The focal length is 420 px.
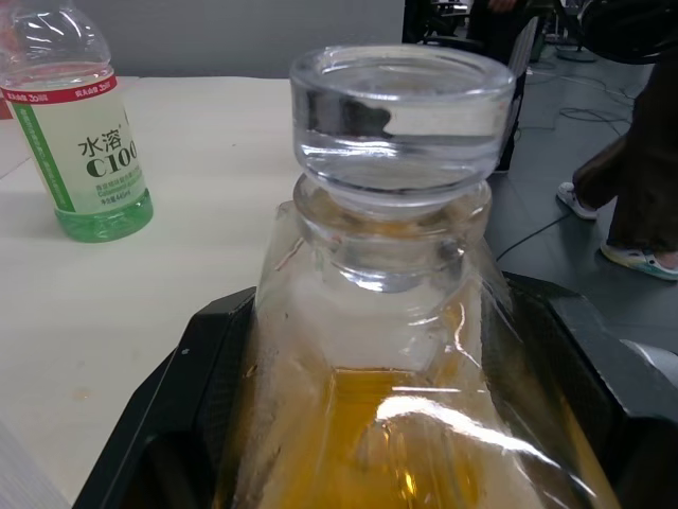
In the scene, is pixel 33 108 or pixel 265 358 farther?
pixel 33 108

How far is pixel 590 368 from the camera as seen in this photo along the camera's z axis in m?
0.061

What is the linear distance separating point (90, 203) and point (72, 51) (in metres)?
0.090

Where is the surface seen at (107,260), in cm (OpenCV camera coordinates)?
(-15.1, 0.5, 27.1)

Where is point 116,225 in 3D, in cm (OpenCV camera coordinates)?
(-15.3, -1.9, 28.5)

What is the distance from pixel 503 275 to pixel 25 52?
27.1cm

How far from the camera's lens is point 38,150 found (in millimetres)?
251

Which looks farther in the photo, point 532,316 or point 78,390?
point 78,390

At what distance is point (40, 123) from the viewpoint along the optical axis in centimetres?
24.1

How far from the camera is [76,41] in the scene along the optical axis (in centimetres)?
23.5

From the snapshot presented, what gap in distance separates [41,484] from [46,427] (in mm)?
26

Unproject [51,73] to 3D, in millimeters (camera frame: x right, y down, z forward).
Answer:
(-160, -100, 230)

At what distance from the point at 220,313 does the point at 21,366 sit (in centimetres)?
19.1

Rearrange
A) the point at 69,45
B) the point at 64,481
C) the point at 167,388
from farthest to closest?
the point at 69,45
the point at 64,481
the point at 167,388

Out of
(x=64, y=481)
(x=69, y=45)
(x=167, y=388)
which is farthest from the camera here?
(x=69, y=45)

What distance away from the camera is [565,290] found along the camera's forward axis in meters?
0.077

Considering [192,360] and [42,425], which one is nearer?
[192,360]

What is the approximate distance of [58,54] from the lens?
230mm

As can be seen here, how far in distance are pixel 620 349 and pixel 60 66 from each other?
28.6 centimetres

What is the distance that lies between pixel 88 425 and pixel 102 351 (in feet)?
0.140

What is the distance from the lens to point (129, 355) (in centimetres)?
20.8

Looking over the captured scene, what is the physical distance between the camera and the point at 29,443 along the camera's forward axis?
0.560 feet

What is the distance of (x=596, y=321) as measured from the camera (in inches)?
2.68
